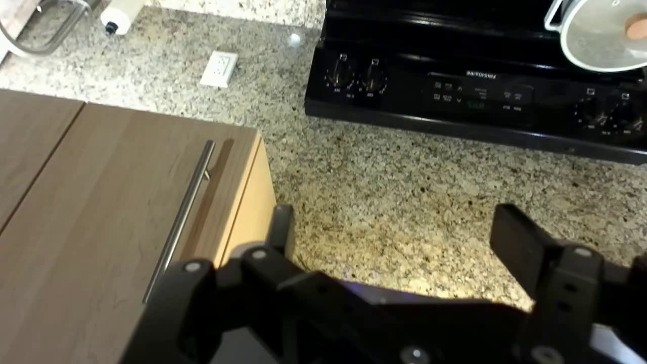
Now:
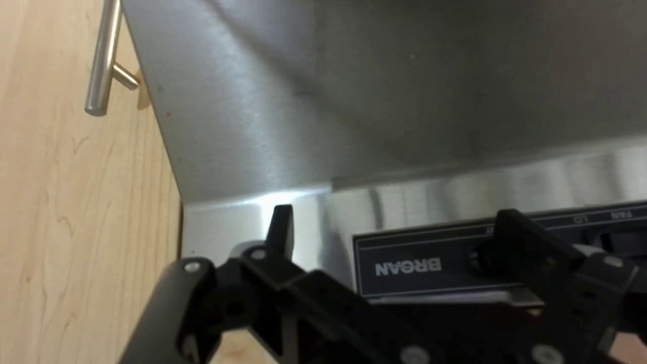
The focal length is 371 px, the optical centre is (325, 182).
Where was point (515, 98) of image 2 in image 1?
out of view
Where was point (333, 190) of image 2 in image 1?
out of view
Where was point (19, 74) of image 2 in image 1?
[85, 226]
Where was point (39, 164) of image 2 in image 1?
[83, 310]
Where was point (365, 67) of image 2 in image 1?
out of view
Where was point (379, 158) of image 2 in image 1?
out of view
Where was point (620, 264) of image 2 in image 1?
on the gripper
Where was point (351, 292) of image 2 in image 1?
on the gripper
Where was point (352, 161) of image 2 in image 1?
out of view
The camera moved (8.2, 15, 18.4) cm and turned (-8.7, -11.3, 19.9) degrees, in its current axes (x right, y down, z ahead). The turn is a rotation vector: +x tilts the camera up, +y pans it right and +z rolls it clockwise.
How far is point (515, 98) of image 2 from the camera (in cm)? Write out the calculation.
Same point in image 1: out of view, so can't triangulate
Depth by eye ≈ 15.1 cm
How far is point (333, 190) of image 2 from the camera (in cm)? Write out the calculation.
Same point in image 1: out of view, so can't triangulate
Depth by eye ≈ 19.4 cm
